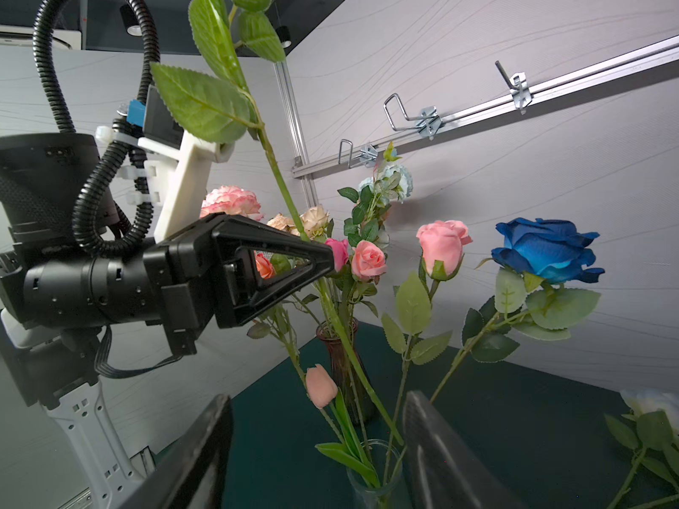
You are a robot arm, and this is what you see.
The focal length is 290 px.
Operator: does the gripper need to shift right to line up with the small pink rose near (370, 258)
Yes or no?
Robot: yes
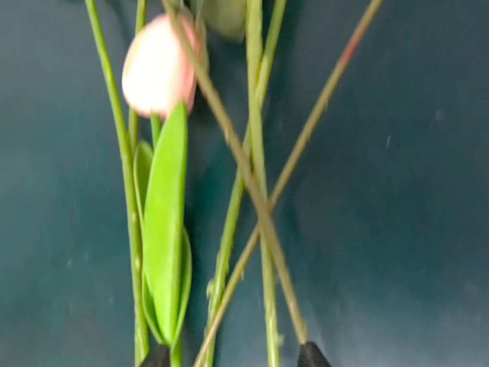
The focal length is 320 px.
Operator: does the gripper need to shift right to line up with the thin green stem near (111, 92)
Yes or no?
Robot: no
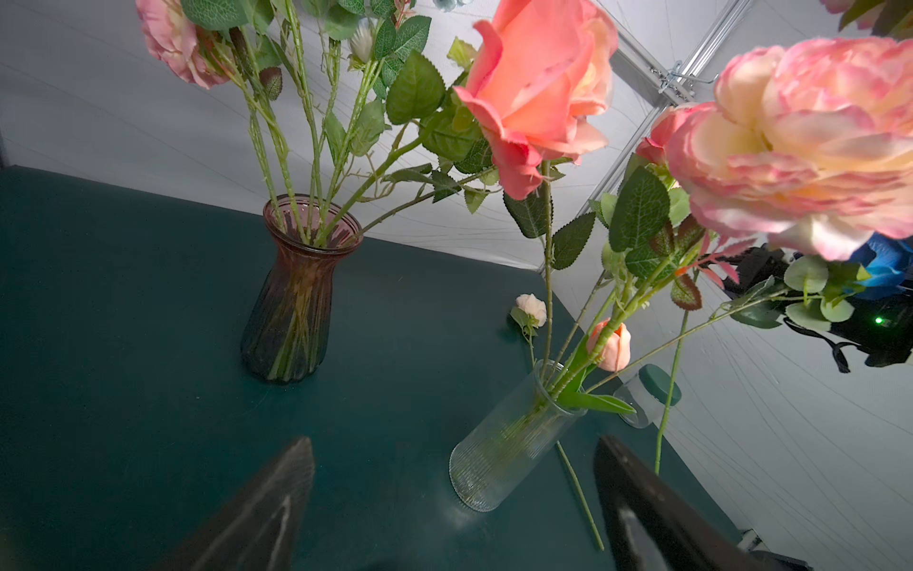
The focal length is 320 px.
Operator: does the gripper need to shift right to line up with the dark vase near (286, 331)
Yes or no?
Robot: no
